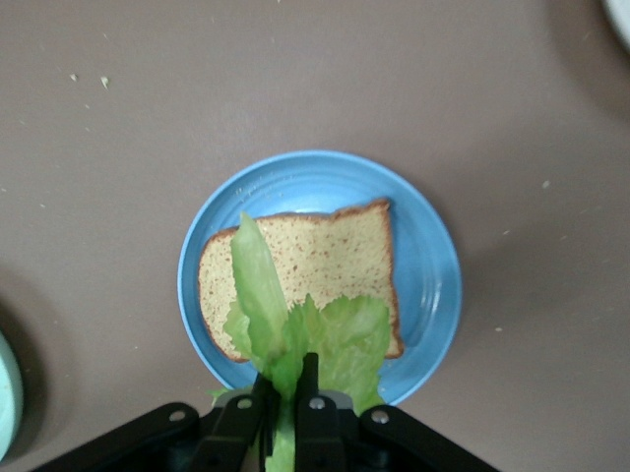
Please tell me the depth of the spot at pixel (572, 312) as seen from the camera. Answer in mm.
277 millimeters from the camera.
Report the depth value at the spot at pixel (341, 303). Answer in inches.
7.3 inches.
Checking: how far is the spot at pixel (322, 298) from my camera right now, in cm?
It's roughly 26.9 centimeters from the lens.
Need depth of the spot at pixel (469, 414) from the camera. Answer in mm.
It's roughly 299 millimeters from the lens.
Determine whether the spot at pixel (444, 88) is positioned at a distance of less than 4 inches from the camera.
No.
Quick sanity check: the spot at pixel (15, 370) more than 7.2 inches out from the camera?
Yes.
